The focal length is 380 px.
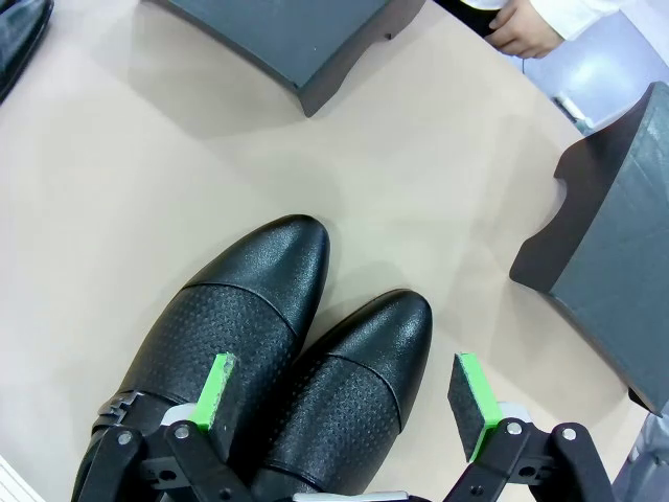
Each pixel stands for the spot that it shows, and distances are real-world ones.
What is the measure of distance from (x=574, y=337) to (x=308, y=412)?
25.8cm

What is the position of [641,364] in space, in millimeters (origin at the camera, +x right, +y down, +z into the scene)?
(261, 90, 239)

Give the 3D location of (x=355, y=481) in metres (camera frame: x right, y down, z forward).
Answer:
(0.012, 0.127, 0.190)

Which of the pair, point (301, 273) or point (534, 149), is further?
point (534, 149)

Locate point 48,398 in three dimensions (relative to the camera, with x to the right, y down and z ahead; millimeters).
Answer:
(-220, 108, 217)

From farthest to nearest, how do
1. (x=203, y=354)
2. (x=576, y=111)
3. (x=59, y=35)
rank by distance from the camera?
(x=576, y=111), (x=59, y=35), (x=203, y=354)

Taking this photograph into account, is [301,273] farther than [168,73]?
No

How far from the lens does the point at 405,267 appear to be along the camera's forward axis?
0.278 metres

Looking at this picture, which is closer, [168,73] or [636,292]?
[636,292]

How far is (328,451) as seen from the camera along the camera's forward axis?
0.184m

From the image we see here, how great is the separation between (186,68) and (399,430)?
318mm

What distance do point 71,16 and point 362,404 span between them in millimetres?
435

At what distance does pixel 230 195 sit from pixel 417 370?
177 millimetres

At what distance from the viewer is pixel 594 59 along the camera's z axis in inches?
61.64

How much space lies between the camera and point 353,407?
0.202 m

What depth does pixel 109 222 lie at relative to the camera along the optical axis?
245mm

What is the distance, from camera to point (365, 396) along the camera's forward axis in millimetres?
208

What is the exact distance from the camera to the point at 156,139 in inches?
10.20

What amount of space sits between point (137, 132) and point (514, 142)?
325 millimetres

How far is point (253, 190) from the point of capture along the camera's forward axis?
267 mm

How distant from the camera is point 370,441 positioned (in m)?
0.201

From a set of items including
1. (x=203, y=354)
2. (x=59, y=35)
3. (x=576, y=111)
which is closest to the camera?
(x=203, y=354)

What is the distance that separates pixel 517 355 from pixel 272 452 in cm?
21.5
